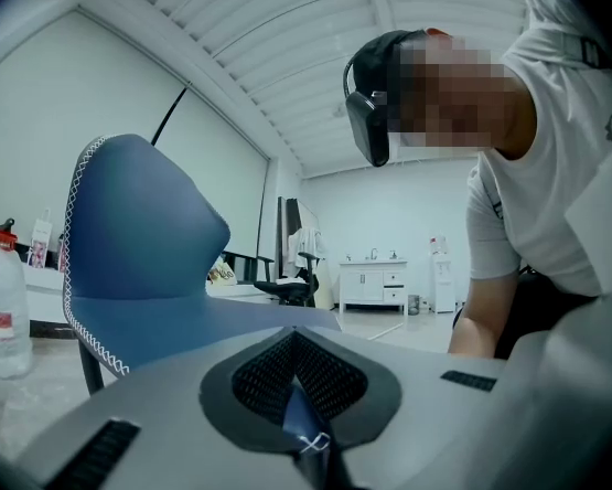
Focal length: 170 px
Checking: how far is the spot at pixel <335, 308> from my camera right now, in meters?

About 2.895 m.

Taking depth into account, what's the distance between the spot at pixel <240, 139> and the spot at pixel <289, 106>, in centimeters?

About 91.5 cm.

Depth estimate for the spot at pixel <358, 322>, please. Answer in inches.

About 74.3 in.

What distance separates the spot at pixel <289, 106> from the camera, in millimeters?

About 2134 mm.

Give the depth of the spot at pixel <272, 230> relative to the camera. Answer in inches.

About 101.5 in.

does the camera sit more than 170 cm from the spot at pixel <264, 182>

Yes.

